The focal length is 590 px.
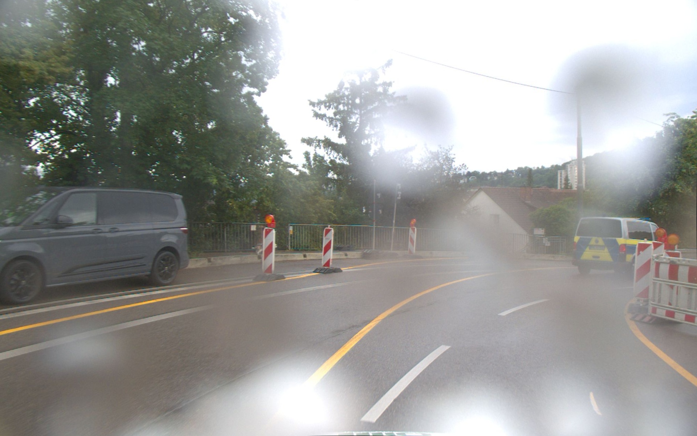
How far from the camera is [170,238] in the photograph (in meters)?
12.1

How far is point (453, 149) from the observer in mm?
29090

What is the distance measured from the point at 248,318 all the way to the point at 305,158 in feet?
74.3

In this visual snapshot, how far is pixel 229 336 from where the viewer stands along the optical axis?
297 inches

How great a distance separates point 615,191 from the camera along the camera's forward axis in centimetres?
3709

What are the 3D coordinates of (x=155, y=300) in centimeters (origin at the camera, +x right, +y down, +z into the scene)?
(-349, 143, 1029)

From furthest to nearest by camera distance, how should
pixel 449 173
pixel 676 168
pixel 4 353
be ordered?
pixel 676 168
pixel 449 173
pixel 4 353

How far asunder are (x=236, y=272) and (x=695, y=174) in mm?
30852

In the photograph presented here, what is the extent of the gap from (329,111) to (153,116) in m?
21.6

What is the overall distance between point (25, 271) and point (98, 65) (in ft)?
22.8

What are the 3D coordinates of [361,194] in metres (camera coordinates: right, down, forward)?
(0.36, -0.94, 29.18)

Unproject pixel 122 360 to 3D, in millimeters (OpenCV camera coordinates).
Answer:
(-2443, 1472, 6179)

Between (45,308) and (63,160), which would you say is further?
(63,160)

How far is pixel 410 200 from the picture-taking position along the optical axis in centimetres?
2742

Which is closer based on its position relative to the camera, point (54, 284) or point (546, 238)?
point (54, 284)

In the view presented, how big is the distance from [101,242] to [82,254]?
1.34ft

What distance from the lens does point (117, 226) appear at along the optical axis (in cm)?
1095

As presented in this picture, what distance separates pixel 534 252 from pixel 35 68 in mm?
26268

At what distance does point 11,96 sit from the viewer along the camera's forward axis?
15765mm

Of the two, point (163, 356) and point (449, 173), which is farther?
point (449, 173)

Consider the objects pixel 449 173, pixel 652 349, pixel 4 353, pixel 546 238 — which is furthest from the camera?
pixel 546 238

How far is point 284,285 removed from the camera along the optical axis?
12.9 m

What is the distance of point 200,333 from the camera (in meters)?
7.64
